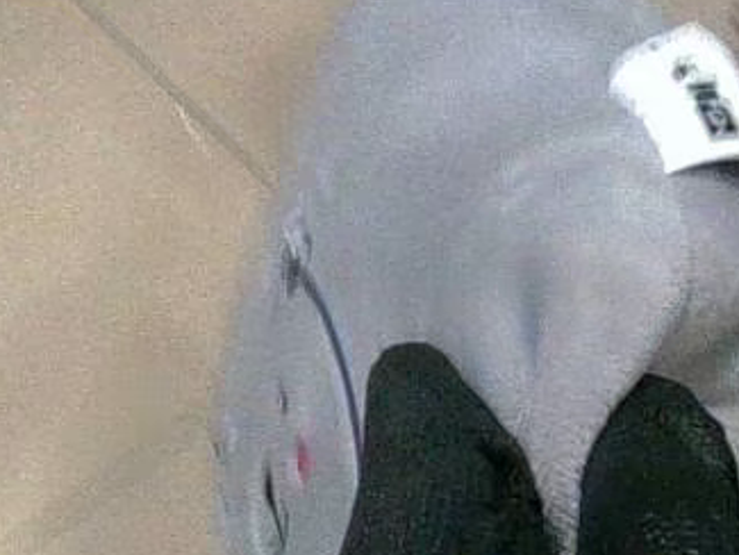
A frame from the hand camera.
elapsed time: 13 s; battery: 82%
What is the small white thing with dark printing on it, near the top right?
A fabric label or tag

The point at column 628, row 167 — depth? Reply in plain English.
11.2 cm.

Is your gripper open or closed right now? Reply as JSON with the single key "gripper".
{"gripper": "open"}

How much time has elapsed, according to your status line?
13 seconds

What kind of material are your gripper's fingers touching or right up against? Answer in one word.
Fabric

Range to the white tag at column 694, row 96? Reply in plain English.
It's 13.0 cm away.

